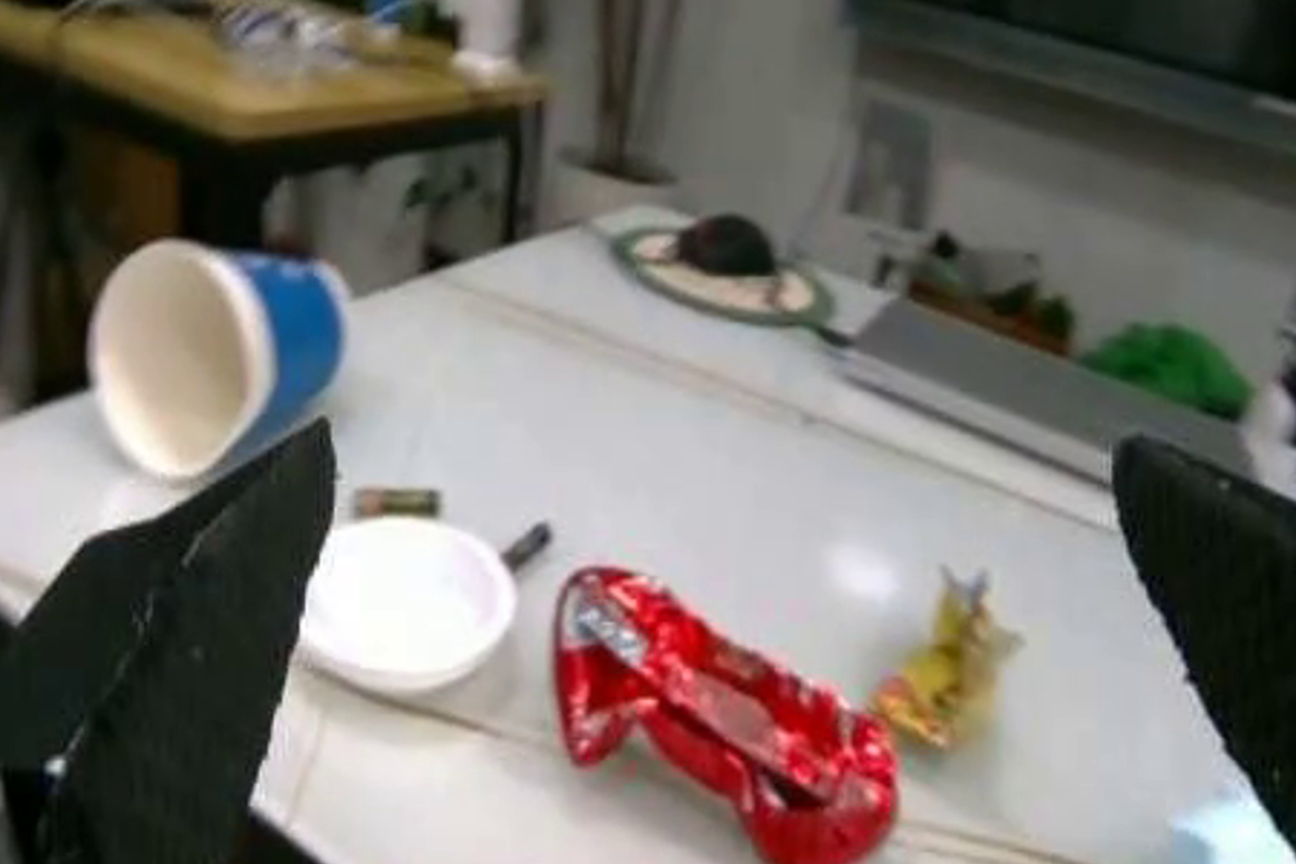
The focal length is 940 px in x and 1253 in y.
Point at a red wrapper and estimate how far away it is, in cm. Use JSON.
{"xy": [724, 718], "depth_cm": 32.0}
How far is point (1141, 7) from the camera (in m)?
2.05
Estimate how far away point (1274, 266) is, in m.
2.12
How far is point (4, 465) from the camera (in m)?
0.42
